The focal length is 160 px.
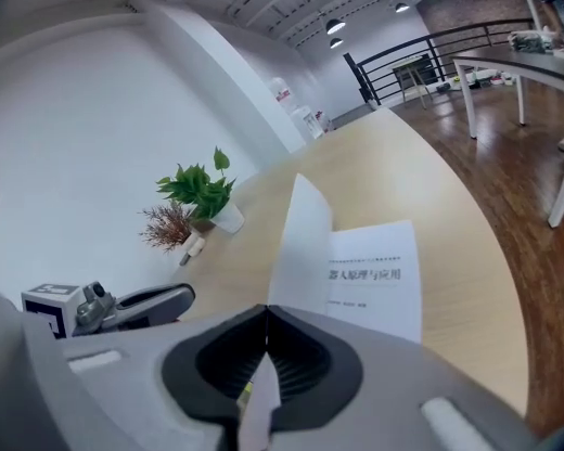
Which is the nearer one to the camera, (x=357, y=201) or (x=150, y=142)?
(x=357, y=201)

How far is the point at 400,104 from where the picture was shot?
2219 millimetres

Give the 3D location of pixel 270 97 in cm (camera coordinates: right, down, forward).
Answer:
(-9.3, -126.1, 134.9)

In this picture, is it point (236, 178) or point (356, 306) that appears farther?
point (236, 178)

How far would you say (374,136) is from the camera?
1.416 feet

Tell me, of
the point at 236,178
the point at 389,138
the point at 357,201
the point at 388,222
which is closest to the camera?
the point at 388,222

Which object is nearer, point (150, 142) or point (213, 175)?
point (150, 142)

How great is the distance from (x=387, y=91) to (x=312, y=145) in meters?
3.424

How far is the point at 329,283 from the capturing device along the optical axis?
211 millimetres

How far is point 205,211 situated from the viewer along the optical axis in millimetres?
485

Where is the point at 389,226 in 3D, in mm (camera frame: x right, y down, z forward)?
(155, 1, 213)

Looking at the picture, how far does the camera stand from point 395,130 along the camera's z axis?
1.262 feet

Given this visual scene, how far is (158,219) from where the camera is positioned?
1.788 ft

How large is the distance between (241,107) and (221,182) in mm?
1053

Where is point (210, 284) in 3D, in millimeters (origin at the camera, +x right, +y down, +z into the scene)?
(-199, 168, 420)

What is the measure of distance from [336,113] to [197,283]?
5539 mm

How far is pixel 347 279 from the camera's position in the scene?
0.200 metres

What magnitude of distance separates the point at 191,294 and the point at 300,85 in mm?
4703

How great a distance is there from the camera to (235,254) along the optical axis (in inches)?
17.76

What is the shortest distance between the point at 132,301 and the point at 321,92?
557.5 centimetres

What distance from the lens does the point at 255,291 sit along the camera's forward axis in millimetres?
304

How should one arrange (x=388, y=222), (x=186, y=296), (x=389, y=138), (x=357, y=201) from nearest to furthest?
(x=186, y=296), (x=388, y=222), (x=357, y=201), (x=389, y=138)

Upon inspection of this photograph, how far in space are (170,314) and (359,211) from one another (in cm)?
31.8
